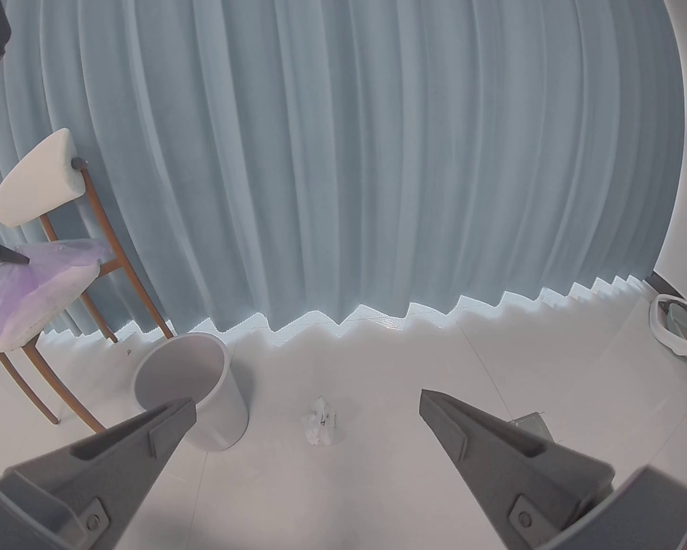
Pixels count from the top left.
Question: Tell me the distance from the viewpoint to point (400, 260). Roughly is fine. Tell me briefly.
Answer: The distance between the lens and point (400, 260) is 30 inches.

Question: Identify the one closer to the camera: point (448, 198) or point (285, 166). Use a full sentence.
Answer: In the comparison between point (448, 198) and point (285, 166), the closer to the camera is point (285, 166).

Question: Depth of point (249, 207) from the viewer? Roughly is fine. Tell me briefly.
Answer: The photo places point (249, 207) at a depth of 24 inches.

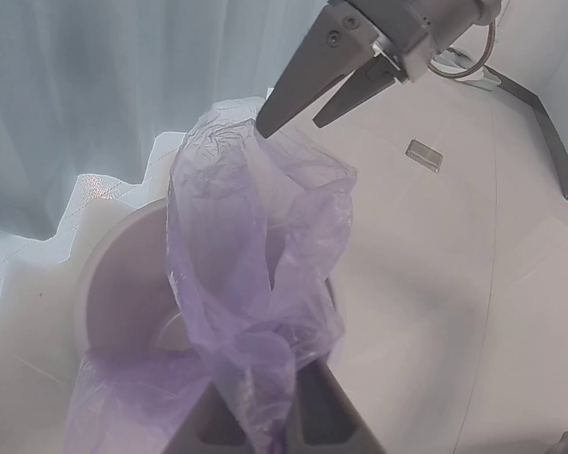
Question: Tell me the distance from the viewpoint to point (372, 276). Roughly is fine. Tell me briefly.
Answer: The distance between the lens and point (372, 276) is 23 inches.

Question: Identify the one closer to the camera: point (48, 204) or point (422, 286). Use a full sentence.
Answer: In the comparison between point (48, 204) and point (422, 286), the closer to the camera is point (48, 204).

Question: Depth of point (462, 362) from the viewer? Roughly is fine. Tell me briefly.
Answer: The photo places point (462, 362) at a depth of 20 inches.

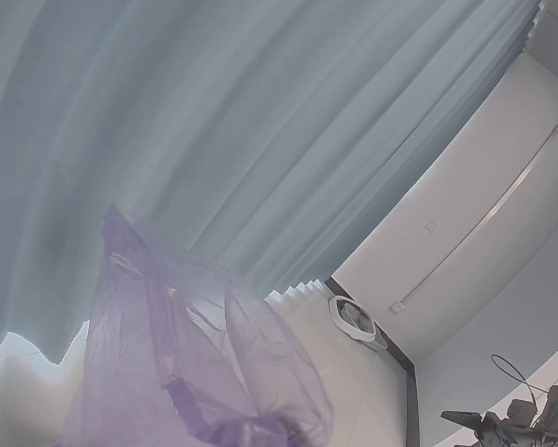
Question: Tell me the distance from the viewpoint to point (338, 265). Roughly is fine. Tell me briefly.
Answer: The distance between the lens and point (338, 265) is 85 inches.

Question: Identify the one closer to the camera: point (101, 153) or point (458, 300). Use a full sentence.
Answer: In the comparison between point (101, 153) and point (458, 300), the closer to the camera is point (101, 153).

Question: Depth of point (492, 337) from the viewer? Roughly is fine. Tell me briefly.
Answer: The photo places point (492, 337) at a depth of 54 inches.

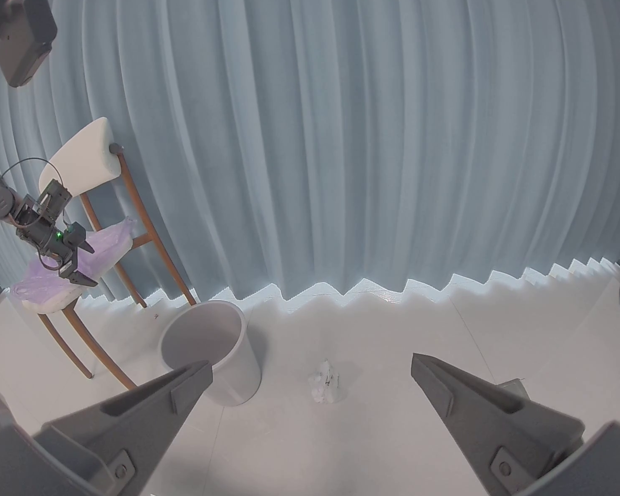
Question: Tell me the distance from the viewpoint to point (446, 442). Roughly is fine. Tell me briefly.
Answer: The distance between the lens and point (446, 442) is 14 inches.

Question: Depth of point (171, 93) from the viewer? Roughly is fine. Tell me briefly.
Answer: The photo places point (171, 93) at a depth of 19 inches.

